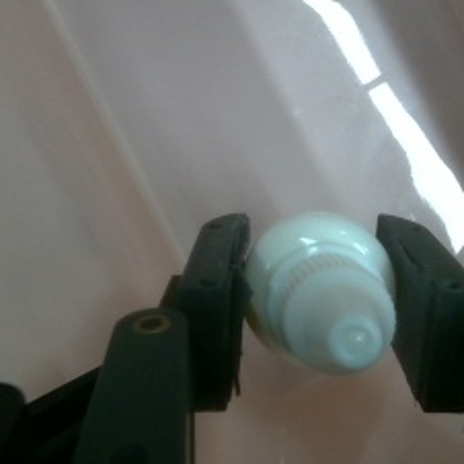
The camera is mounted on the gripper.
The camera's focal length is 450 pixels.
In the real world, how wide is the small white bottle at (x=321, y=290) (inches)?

1.0 inches

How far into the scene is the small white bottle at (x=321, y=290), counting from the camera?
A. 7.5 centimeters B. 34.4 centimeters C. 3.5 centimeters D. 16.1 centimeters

A. 7.5 centimeters

